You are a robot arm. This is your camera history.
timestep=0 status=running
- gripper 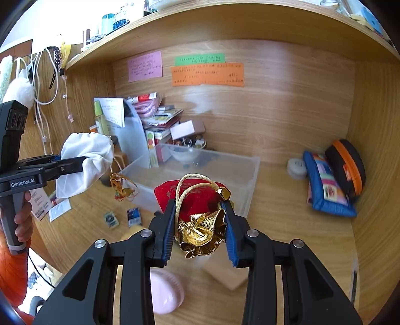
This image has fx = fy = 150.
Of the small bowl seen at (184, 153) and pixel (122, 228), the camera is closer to pixel (122, 228).
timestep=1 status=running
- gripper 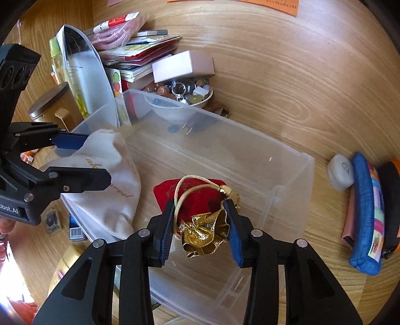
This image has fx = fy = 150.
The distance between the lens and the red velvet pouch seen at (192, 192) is 11 centimetres.
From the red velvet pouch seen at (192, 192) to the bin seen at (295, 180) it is 11 centimetres.
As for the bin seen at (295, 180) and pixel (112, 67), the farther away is pixel (112, 67).
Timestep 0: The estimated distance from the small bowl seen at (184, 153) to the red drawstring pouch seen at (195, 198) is 28 centimetres.
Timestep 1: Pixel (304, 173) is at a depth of 12 centimetres.
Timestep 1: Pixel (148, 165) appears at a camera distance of 21 centimetres.
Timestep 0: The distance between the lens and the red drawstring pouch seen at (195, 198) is 11 centimetres.
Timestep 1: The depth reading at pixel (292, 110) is 21 centimetres.
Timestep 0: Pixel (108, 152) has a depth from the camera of 18 centimetres.
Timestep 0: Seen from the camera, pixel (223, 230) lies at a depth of 10 centimetres.
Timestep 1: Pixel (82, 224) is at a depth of 9 centimetres.
